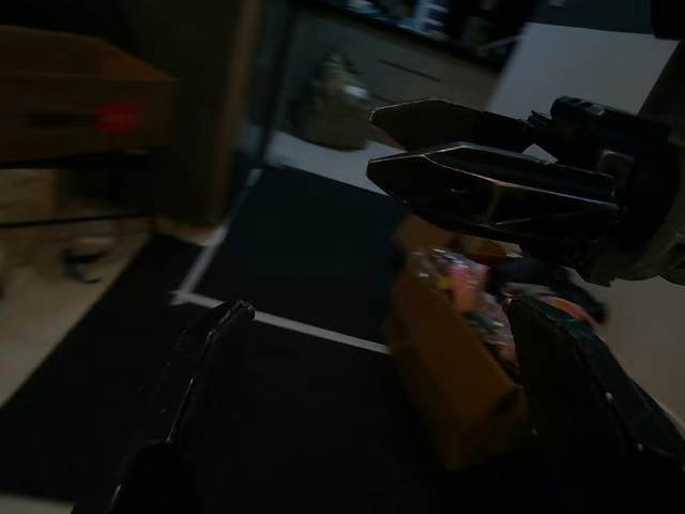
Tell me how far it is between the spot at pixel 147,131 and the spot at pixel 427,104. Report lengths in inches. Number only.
40.2
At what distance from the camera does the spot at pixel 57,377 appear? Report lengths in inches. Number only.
36.3
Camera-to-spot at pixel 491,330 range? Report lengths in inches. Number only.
38.4
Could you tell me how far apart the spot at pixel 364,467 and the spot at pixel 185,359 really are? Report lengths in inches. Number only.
38.5
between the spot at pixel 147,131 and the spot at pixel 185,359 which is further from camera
spot at pixel 147,131
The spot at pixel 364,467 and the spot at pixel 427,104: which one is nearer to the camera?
spot at pixel 427,104
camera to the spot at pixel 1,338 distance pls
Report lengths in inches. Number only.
37.7
